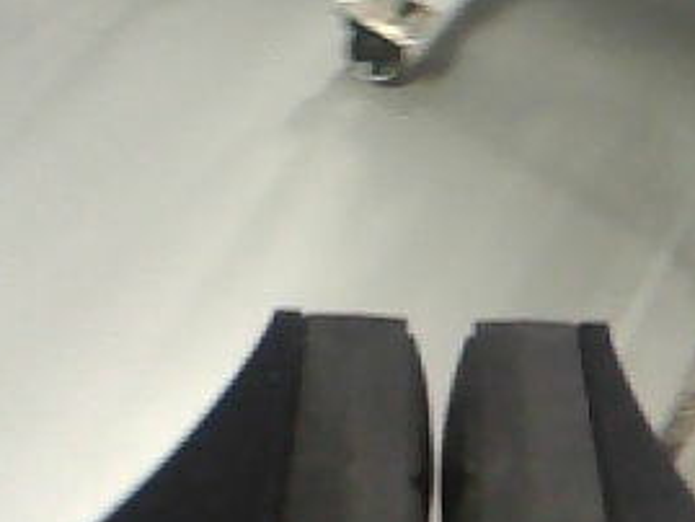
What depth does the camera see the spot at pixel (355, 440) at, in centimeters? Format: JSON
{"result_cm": 10.7}
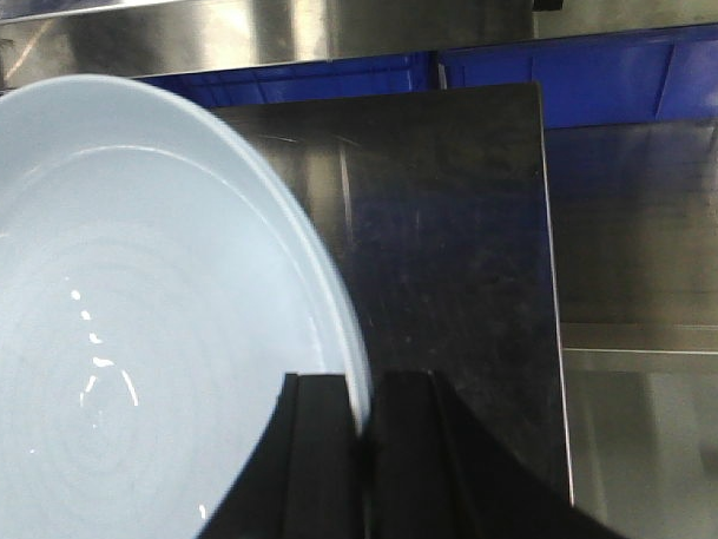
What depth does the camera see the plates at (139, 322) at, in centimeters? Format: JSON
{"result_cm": 16.1}
